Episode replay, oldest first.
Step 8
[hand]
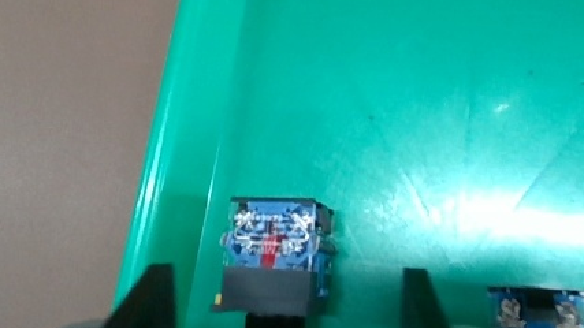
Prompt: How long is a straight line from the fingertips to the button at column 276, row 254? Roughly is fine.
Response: 0.02 meters.

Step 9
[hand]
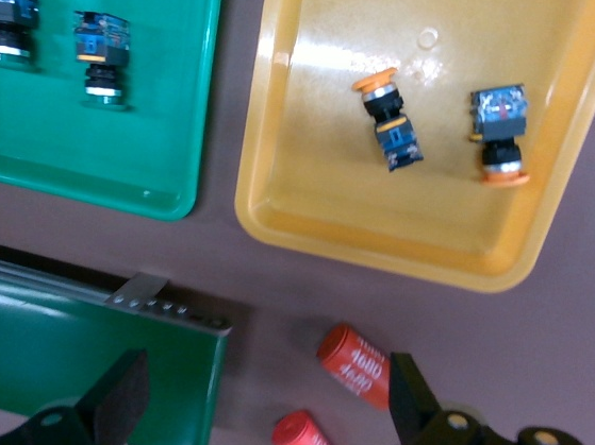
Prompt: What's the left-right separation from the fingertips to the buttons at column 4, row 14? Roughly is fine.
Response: Left: 0.24 meters.

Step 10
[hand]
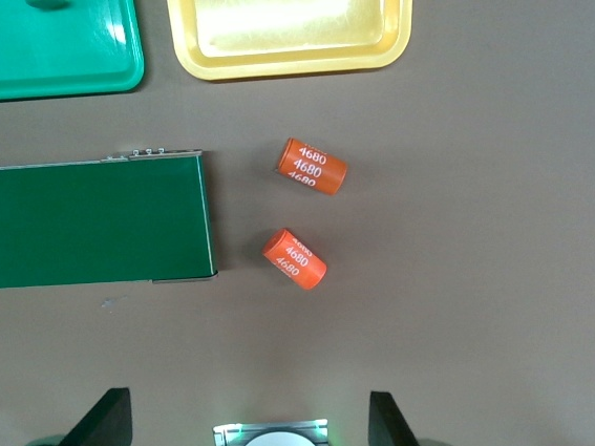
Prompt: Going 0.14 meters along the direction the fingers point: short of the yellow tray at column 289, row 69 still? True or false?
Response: True.

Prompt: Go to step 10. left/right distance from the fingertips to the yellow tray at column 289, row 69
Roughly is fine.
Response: Right: 0.02 meters.

